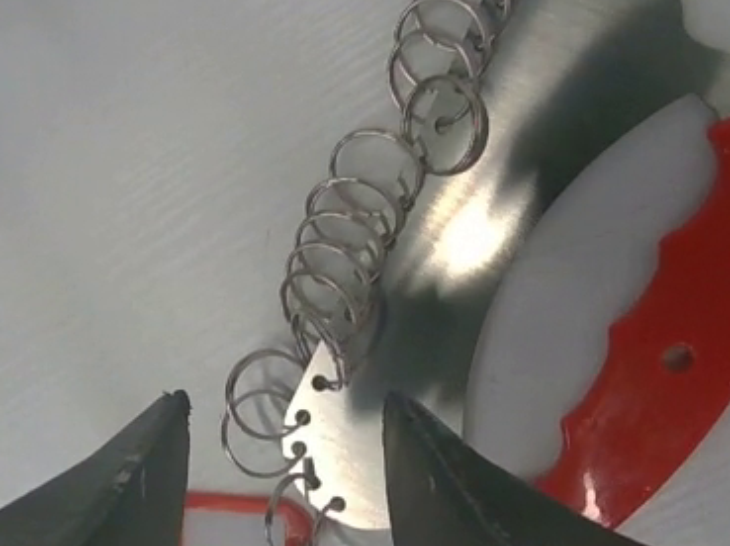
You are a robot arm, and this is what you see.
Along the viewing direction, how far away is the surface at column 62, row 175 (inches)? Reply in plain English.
The depth at the surface at column 62, row 175 is 8.3in.
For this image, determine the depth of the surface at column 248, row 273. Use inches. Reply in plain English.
The range from the camera to the surface at column 248, row 273 is 7.9in.
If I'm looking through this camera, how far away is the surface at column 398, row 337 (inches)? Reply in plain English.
Along the camera's viewing axis, the surface at column 398, row 337 is 7.6in out.
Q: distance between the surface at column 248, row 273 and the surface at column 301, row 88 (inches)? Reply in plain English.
In the real scene, the surface at column 248, row 273 and the surface at column 301, row 88 are separated by 1.9in, point to point.
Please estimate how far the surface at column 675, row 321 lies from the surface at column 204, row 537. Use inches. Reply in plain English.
The surface at column 675, row 321 and the surface at column 204, row 537 sit about 5.2in from each other.
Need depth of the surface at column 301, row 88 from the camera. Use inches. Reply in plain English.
Seen from the camera, the surface at column 301, row 88 lies at a depth of 7.7in.
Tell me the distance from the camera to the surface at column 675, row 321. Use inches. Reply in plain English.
The surface at column 675, row 321 sits 7.0in from the camera.
